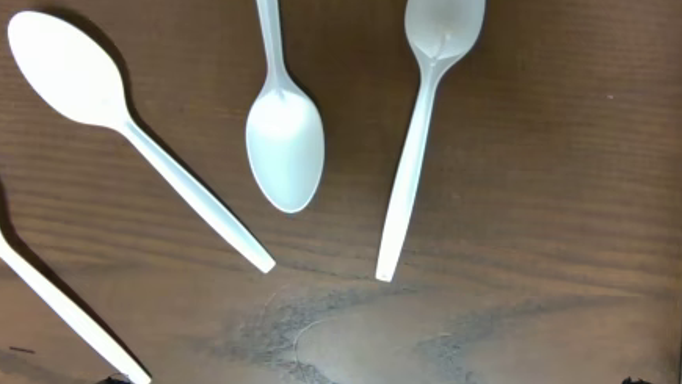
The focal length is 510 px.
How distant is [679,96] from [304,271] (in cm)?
20.4

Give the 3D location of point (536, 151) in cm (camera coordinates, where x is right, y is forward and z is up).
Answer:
(9.7, 24.7, 2.0)

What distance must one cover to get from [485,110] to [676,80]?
0.310 ft

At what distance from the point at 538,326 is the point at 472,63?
0.14 m

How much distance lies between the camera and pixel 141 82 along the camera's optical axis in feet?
0.86

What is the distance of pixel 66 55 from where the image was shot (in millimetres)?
258

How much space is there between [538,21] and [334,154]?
0.389 ft

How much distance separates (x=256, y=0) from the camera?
259 millimetres

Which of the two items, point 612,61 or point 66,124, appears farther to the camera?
point 66,124

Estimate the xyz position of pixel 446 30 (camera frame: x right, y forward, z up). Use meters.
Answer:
(0.051, 0.247, 0.077)

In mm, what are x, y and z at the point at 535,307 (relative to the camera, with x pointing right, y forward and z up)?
(98, 246, -58)

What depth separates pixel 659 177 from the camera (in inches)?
9.54

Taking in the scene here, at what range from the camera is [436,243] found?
9.88 inches

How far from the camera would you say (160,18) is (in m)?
0.26

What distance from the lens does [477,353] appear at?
0.816 ft

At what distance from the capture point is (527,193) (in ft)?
0.81

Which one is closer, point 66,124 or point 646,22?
point 646,22

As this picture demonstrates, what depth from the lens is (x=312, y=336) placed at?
255 mm

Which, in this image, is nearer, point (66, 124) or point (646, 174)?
point (646, 174)

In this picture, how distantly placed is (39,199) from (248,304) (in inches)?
4.70

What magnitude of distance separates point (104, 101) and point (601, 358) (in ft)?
0.92
